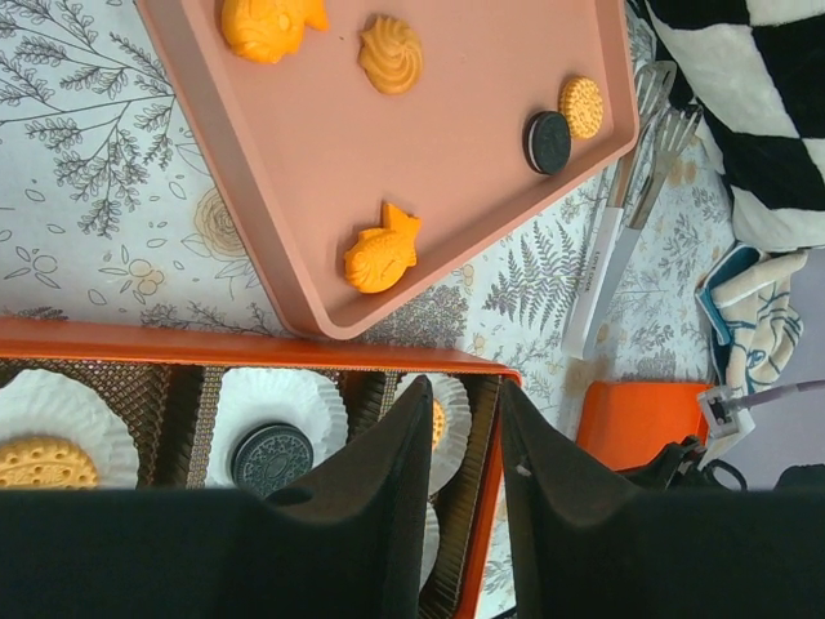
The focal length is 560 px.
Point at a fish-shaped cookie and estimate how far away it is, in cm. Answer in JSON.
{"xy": [379, 257], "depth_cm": 31.9}
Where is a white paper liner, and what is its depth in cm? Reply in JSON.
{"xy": [266, 393], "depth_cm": 31.5}
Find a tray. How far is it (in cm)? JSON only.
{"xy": [319, 147], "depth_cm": 30.1}
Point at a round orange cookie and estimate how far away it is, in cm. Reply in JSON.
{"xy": [38, 461], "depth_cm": 23.7}
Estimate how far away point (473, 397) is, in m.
0.415
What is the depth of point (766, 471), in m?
0.848
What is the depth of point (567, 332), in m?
0.531
